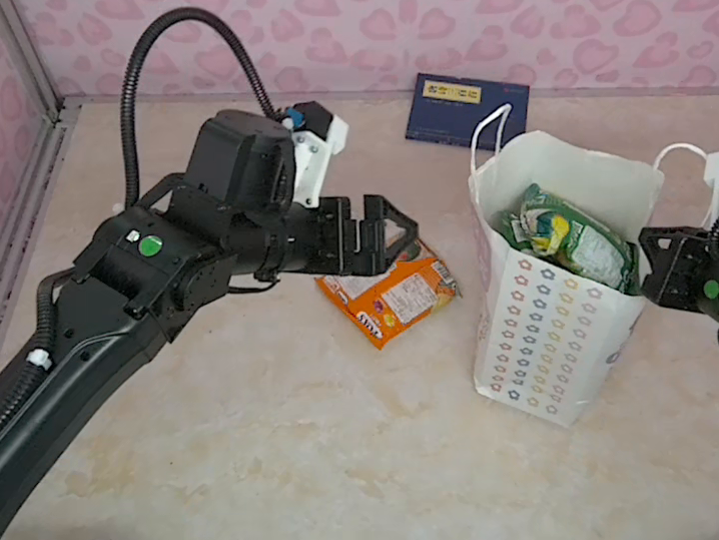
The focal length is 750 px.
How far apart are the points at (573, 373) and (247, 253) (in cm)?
41.7
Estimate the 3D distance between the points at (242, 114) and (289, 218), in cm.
9.5
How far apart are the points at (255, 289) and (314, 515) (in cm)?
35.1
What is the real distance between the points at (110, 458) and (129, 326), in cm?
49.1
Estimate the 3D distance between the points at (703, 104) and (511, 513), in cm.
74.3
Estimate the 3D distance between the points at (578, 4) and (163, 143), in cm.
68.0
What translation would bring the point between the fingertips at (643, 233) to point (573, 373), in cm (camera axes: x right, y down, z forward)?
-4.9, 15.6, 7.1
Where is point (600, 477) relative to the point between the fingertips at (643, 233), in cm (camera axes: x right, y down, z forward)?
-0.4, 28.9, 12.2
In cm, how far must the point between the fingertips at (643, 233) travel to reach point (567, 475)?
31.4
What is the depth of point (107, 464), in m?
0.861
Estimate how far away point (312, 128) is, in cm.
63.6
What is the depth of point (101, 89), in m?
1.253
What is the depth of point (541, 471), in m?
0.852
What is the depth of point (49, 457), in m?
0.448
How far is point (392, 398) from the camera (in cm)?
90.9
